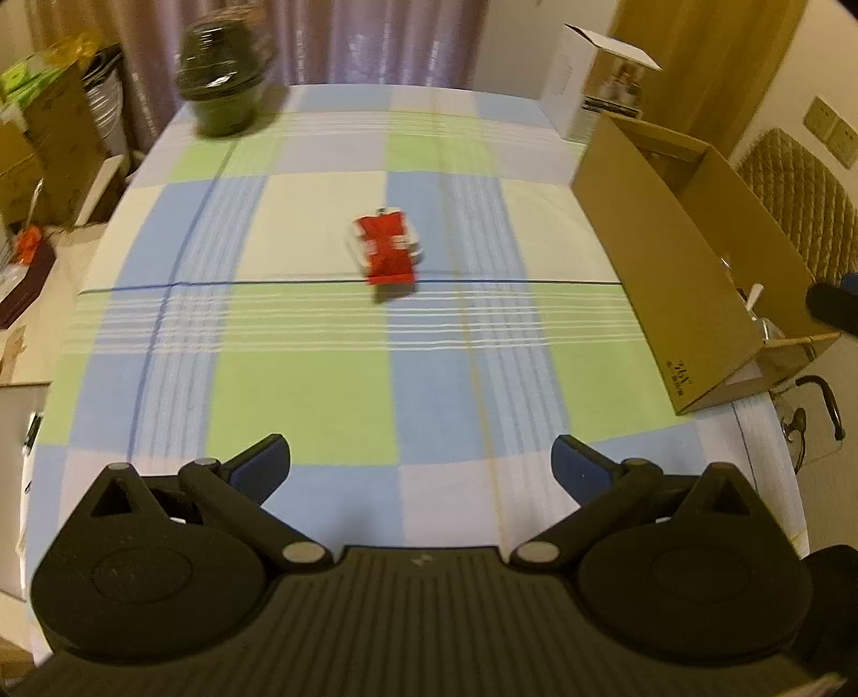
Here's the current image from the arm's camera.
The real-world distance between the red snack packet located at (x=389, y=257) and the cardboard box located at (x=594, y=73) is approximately 45.3 cm.
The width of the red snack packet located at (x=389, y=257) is 3.5 cm.
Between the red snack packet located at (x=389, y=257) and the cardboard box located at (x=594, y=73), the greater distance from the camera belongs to the cardboard box.
